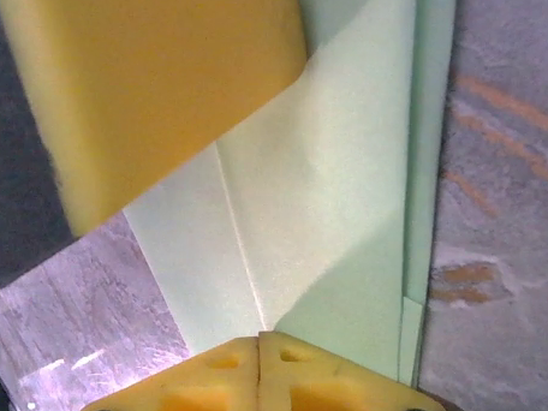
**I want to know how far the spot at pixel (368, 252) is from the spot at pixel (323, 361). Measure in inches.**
About 0.8 in

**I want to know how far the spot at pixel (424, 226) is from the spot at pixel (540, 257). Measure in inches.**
About 0.6 in

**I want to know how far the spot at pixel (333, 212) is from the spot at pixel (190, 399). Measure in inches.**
About 1.4 in

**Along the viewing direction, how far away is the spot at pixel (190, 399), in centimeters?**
About 7.3 cm

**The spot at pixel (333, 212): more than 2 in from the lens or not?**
Yes

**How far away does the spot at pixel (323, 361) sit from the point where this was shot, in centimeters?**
About 8.0 cm

